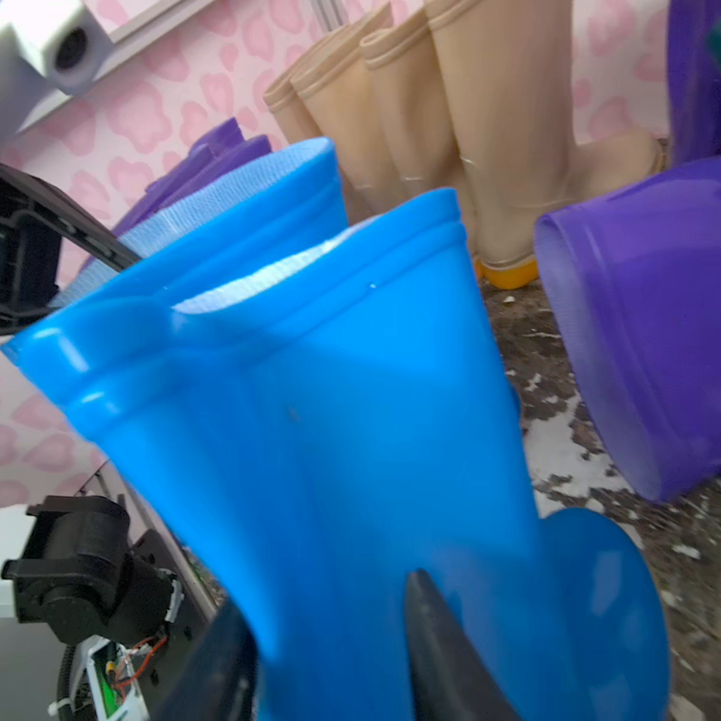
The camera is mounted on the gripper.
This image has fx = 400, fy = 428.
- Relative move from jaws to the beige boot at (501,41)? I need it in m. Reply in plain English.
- 0.128 m to the right, 0.156 m up and 0.318 m forward, relative to the hand.
